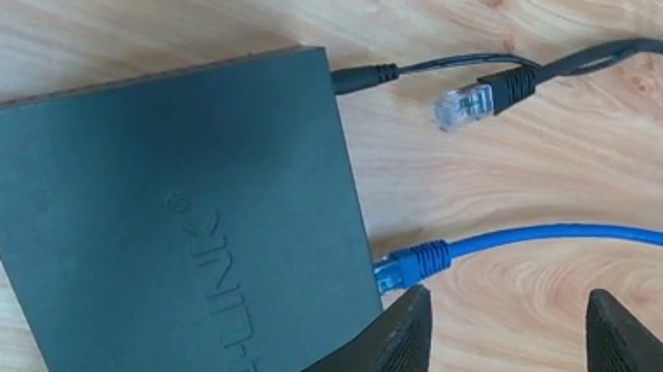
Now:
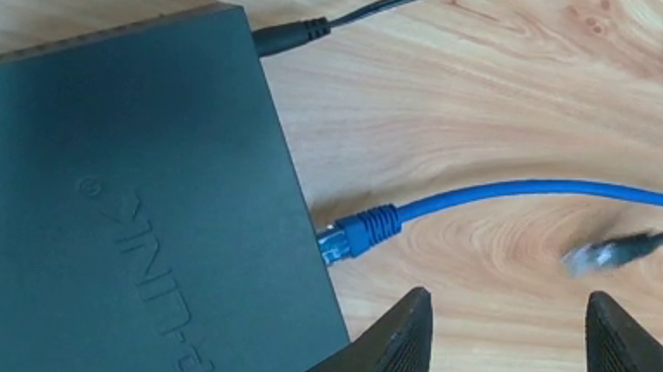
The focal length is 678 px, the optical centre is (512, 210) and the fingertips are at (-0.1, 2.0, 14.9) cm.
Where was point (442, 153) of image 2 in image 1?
[492, 195]
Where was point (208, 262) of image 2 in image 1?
[273, 281]
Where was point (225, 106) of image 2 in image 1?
[301, 137]
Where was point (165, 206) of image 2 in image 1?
[240, 225]
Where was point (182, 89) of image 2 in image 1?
[265, 119]
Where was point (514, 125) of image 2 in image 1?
[561, 173]
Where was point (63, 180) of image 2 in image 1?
[154, 195]
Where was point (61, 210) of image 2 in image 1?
[149, 222]
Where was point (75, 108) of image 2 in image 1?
[171, 130]
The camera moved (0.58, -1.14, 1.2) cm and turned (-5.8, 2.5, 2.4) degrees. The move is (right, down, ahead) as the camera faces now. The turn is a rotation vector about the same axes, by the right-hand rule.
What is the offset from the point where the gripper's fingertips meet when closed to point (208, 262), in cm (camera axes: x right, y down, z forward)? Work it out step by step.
In image 1: (273, 281)
Lens distortion: small
Corrected for the turn = (273, 281) rotated by (5.8, -2.5, -2.4) degrees = (243, 223)
Parallax in y = 223 - 262 = -39 px
Pixels from centre = 223 - 210 = 13 px
Depth = (focal length * move down - pixels from centre * move ahead) / parallax = (678 * (-1.14) - 13 * 1.2) / (-39) = (-772.92 - 15.6) / (-39) = -788.52 / (-39) = 20.2 cm
Right of the camera = (x - centre x) * depth / focal length = (208 - 512) * 20.2 / 678 = -9.1 cm
Down from the camera = (y - centre y) * depth / focal length = (262 - 210) * 20.2 / 678 = 1.5 cm
From the fingertips = (right, down, depth) - fingertips = (-9.1, 1.5, 20.2) - (-0.1, 2.0, 14.9) = (-9.0, -0.5, 5.3) cm
Between the fingers? no
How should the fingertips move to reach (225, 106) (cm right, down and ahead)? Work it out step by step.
In image 1: (301, 137)
Lens distortion: small
Corrected for the turn = (301, 137) rotated by (5.8, -2.5, -2.4) degrees = (260, 75)
Parallax in x = 260 - 225 = 35 px
Pixels from centre = 260 - 512 = -252 px
Depth = (focal length * move right - pixels from centre * move ahead) / parallax = (678 * 0.58 - (-252) * 1.2) / 35 = (393.24 - (-302.4)) / 35 = 695.64 / 35 = 19.9 cm
Right of the camera = (x - centre x) * depth / focal length = (225 - 512) * 19.9 / 678 = -8.4 cm
Down from the camera = (y - centre y) * depth / focal length = (106 - 210) * 19.9 / 678 = -3.1 cm
From the fingertips = (right, down, depth) - fingertips = (-8.4, -3.1, 19.9) - (-0.1, 2.0, 14.9) = (-8.3, -5.1, 5.0) cm
Between the fingers? no
